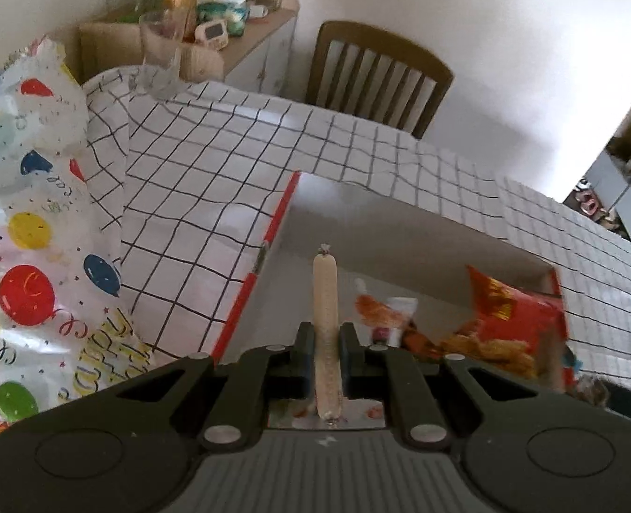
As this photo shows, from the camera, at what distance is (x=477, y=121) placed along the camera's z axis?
1.110 meters

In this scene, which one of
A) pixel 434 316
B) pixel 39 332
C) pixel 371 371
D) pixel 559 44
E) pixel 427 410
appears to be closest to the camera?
pixel 427 410

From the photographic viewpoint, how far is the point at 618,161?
197.8 cm

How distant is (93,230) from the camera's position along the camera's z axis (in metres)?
0.272

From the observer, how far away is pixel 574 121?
0.981m

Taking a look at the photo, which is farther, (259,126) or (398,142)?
(398,142)

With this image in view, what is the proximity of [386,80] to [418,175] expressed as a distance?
27.42 inches

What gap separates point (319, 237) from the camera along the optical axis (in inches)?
13.54

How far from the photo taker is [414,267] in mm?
346

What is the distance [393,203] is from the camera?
0.300 meters

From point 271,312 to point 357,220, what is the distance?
0.117 metres

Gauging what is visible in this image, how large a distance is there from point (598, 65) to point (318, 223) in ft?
4.117

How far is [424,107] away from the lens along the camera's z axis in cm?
99.4

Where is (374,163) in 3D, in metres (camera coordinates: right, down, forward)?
(0.086, -0.136, 0.498)

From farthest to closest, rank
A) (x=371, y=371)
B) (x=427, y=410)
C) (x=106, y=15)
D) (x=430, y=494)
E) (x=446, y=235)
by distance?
(x=106, y=15)
(x=446, y=235)
(x=371, y=371)
(x=427, y=410)
(x=430, y=494)

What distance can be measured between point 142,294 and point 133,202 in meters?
0.126

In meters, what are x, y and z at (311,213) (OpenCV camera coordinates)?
(-0.003, -0.040, 0.324)

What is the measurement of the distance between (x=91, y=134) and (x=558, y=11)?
128.4 centimetres

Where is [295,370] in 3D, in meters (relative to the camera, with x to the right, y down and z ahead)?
(-0.006, 0.033, 0.097)

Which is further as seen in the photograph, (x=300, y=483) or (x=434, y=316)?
(x=434, y=316)

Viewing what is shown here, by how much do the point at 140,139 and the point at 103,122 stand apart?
0.065 metres

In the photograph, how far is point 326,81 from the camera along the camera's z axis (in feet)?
3.585

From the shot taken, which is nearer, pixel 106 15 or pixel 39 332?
pixel 39 332
